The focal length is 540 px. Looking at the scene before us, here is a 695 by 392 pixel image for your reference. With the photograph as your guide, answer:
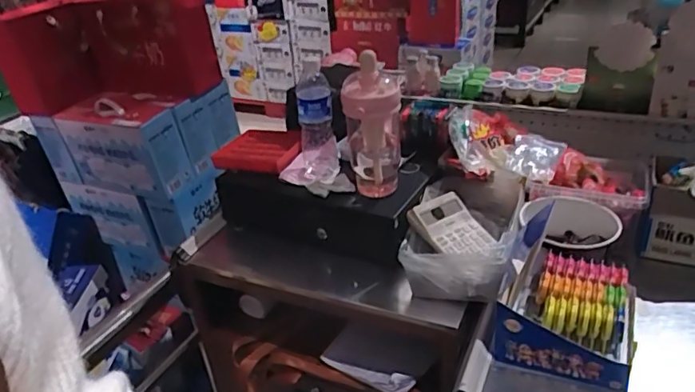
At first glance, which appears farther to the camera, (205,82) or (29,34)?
(29,34)

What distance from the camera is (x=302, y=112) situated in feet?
3.324

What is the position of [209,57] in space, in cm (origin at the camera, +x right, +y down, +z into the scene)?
(-35.5, -35.7, 139.2)

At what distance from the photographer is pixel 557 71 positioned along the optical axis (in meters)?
1.320

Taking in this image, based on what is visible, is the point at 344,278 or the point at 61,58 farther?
the point at 61,58

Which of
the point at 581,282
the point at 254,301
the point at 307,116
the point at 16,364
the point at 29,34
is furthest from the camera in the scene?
the point at 29,34

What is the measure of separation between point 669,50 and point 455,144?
46.6cm

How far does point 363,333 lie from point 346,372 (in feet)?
0.268

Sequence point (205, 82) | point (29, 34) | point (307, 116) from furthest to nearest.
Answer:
point (29, 34), point (205, 82), point (307, 116)

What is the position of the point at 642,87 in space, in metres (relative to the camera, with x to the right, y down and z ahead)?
(0.631, -0.231, 1.156)

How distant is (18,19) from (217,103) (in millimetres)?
595

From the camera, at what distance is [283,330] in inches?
48.05

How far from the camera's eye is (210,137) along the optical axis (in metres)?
1.536

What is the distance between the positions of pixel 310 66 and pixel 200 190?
2.163 ft

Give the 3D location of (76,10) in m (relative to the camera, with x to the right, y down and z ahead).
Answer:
(-0.721, -0.494, 1.438)

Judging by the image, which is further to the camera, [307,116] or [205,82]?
[205,82]

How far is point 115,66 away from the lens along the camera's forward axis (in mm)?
1496

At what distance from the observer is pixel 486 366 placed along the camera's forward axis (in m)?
0.764

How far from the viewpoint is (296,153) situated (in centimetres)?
113.7

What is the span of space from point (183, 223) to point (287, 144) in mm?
495

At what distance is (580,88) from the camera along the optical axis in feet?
3.974

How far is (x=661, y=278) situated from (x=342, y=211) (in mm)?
581

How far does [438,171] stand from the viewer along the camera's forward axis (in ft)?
3.463
